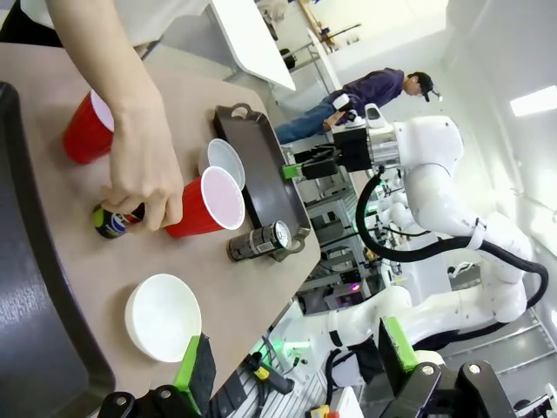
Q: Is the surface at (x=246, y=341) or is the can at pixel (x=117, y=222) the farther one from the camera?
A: the surface at (x=246, y=341)
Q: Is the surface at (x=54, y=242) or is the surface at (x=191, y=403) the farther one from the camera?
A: the surface at (x=54, y=242)
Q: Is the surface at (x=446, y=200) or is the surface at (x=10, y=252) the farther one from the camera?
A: the surface at (x=446, y=200)
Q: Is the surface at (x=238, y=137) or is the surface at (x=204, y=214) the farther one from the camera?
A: the surface at (x=238, y=137)
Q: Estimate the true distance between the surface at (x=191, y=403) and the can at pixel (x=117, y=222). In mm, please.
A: approximately 324 millimetres
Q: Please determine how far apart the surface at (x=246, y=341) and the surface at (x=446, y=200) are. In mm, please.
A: approximately 432 millimetres
